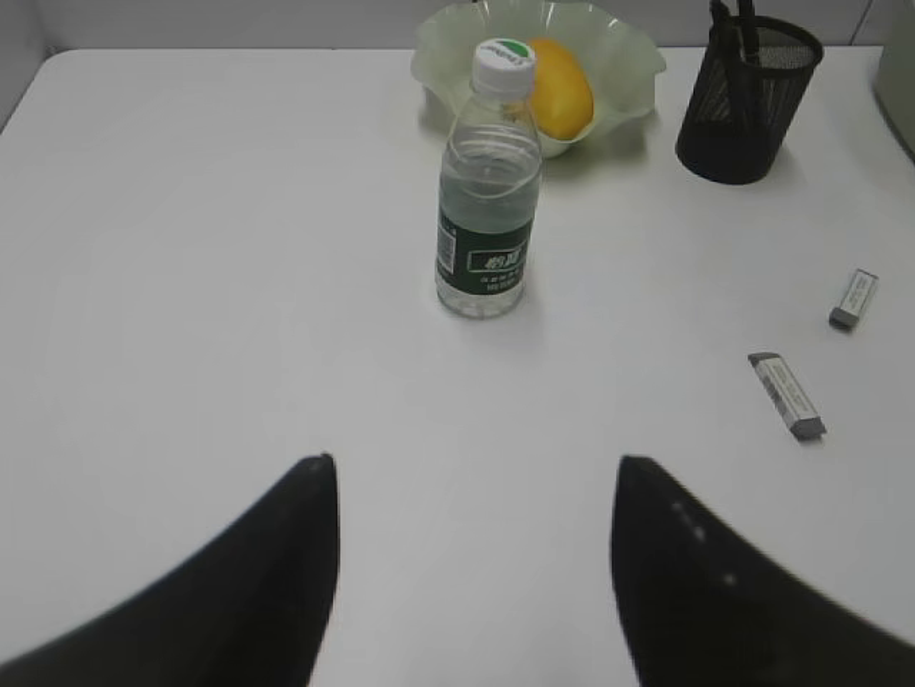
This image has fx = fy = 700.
Q: How far do I shift left or right to line up with the bottle near (491, 161)? [inches]
A: right: 0.5
Q: how about the bottle near (491, 161), up or down from the gripper axis in the gripper cam?
A: up
Q: From the wrist camera view, how far is the eraser near (795, 408) from the fingertips? [inches] Just the number.
A: 13.9
